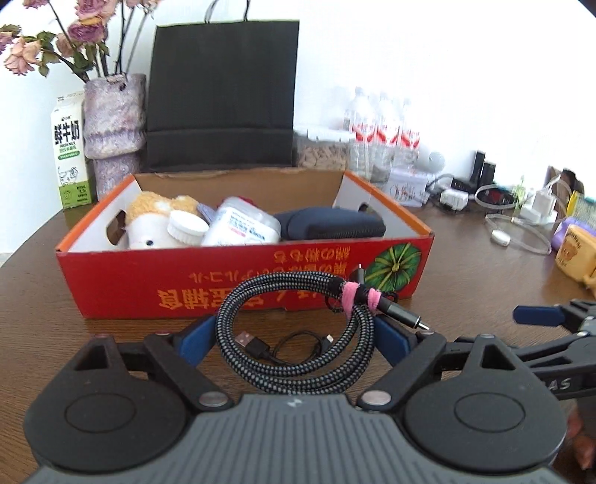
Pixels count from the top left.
Tell me how far into the scene point column 424, row 99 sits, measured from the camera. Use cm. Round it. Just the number.
56
What's the distance between point column 259, row 319 and point column 250, row 236 (cm)? Round it. Just the number.
7
What is the distance between the camera and point column 73, row 374 (cm)? Round it. Just the number.
5
Compute the depth of point column 250, row 236 in camera coordinates. Use cm. Round it. Just the number.
23
how far away is point column 339, row 406 from point column 424, row 99
Use cm. Round it. Just the number.
71
